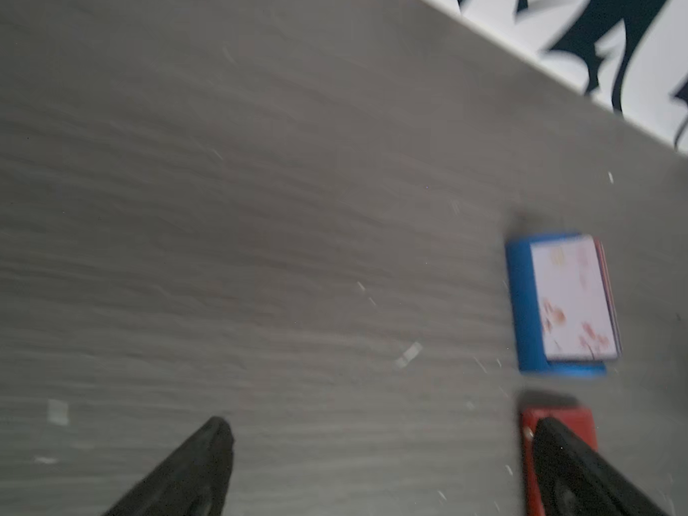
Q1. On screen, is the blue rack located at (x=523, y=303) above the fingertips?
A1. Yes.

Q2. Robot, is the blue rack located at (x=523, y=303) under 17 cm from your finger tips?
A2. No.

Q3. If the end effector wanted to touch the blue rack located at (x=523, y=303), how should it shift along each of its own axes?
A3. 12.9 cm to the right, then 7.7 cm down, then 17.1 cm forward.

